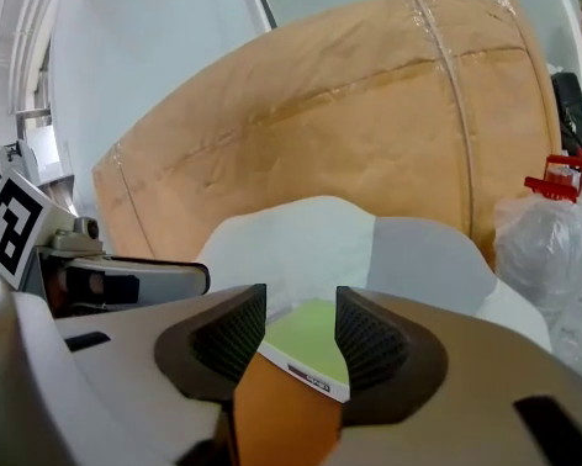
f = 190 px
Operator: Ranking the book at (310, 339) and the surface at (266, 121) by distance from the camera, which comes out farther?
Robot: the surface at (266, 121)
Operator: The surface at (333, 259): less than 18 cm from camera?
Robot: no
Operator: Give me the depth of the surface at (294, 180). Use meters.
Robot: 0.475 m
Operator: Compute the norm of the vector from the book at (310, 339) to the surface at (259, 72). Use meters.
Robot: 0.585 m
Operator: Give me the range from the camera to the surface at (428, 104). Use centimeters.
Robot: 29.7 cm
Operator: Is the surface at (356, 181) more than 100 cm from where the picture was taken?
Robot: no
